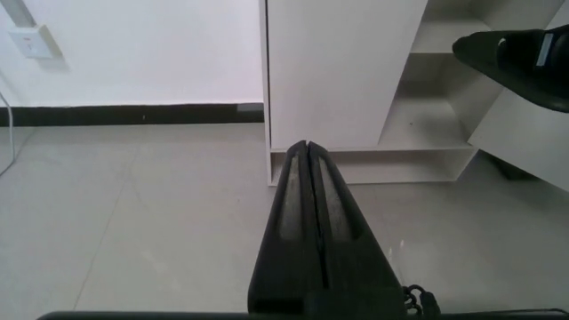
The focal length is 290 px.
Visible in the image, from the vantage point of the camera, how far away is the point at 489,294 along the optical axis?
527mm

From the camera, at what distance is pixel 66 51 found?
664 mm

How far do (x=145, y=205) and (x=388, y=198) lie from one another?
55.6 cm

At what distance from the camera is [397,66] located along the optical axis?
0.481 m

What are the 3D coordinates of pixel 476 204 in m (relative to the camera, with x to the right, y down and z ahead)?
(0.449, 0.096, 0.666)

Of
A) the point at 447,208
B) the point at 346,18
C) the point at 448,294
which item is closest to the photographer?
the point at 346,18

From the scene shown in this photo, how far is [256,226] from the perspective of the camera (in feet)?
2.032

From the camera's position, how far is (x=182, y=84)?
2.431 feet

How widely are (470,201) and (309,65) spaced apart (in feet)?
1.670

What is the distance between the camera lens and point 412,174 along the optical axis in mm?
702

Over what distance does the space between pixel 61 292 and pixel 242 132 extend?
511 mm

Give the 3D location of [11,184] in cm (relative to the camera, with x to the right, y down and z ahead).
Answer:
(-64.5, 5.1, 67.5)

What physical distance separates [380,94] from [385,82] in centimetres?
2.5

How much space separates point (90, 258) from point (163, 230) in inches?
5.62

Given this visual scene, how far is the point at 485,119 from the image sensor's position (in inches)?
22.16

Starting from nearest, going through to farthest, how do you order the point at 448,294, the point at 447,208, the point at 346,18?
the point at 346,18, the point at 448,294, the point at 447,208

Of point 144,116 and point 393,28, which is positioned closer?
point 393,28

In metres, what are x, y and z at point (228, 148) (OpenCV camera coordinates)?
(-0.143, -0.037, 0.756)

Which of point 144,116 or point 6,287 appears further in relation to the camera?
point 144,116

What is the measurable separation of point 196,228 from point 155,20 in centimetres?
46.5

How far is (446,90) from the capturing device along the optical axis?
693 millimetres

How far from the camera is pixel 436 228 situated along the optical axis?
620 millimetres
